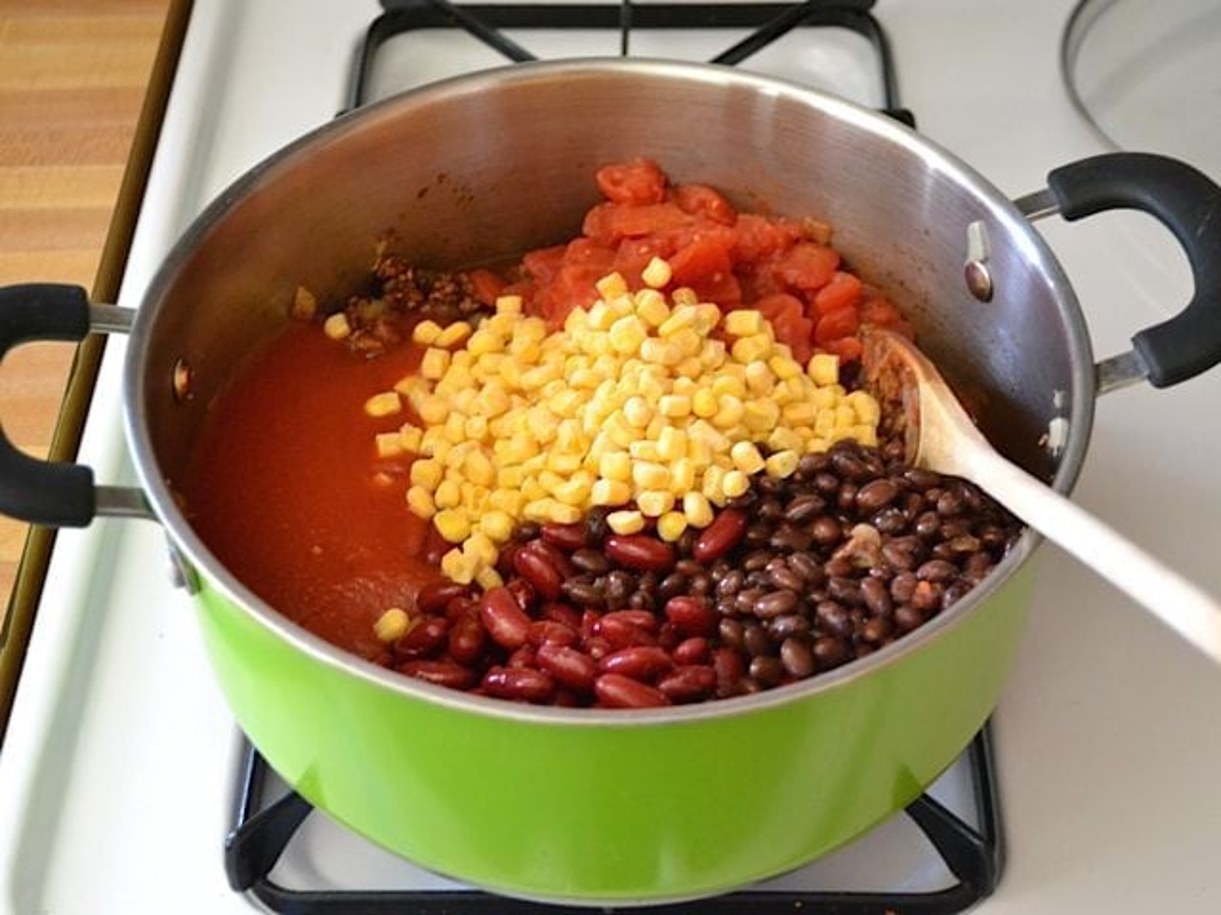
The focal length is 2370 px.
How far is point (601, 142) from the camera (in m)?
0.778
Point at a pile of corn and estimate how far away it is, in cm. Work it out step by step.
Pixel: (605, 416)
Endpoints: (380, 447), (865, 393)
Size in the image = √((865 − 380)² + (447 − 393)²) = 488 px
Physical size ≈ 14.9 cm
Distance = focal length × physical size / size in the image = 2370 × 14.9 / 488 = 72.4 cm
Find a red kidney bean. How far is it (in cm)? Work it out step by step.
Pixel: (626, 692)
Endpoints: (594, 685), (668, 702)
Size in the image = √((668 − 594)² + (702 − 685)²) = 76 px
Physical size ≈ 2.0 cm
Distance = focal length × physical size / size in the image = 2370 × 2.0 / 76 = 62.4 cm
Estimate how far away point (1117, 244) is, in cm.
80.2
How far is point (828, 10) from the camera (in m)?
0.866
